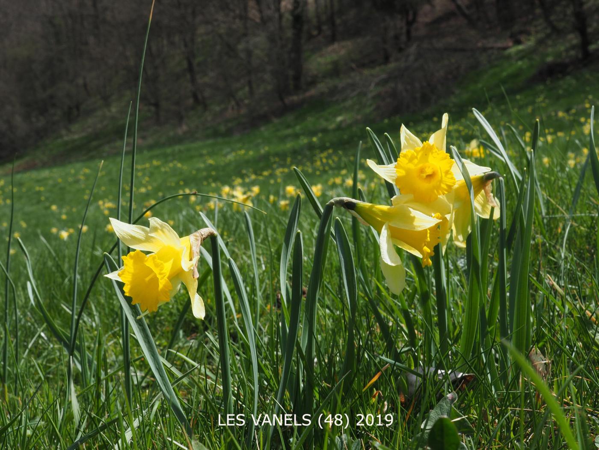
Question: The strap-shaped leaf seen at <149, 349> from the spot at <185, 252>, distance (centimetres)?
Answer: 5.4

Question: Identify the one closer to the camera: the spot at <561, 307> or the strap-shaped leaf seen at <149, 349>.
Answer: strap-shaped leaf seen at <149, 349>

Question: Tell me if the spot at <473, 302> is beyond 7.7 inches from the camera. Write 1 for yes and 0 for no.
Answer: 1

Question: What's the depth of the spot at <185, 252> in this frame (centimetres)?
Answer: 30.6

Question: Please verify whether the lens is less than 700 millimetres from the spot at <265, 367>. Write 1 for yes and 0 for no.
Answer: 1

